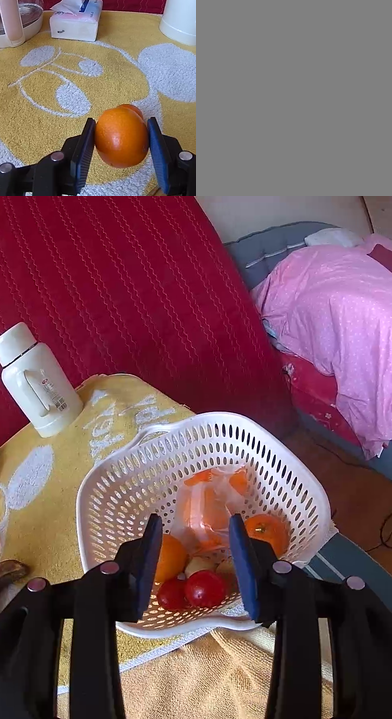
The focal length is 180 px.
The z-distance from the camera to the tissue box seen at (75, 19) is thirty centimetres.
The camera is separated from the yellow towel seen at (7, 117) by twenty centimetres.
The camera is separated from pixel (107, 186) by sixteen centimetres.
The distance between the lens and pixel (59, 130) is twenty centimetres.
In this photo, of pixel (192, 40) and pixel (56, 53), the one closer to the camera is pixel (56, 53).
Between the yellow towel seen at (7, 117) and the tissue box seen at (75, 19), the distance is twenty centimetres.
